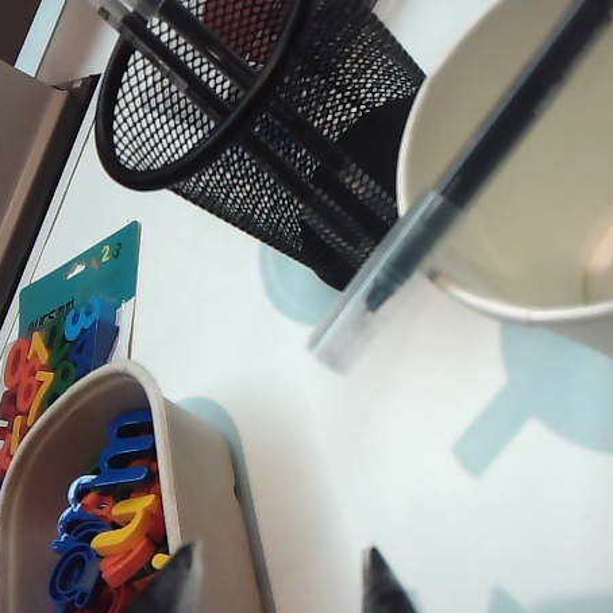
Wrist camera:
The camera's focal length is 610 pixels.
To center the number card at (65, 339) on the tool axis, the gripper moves 0.147 meters left and 0.096 meters down.
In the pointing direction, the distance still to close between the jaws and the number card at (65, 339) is 0.234 meters.
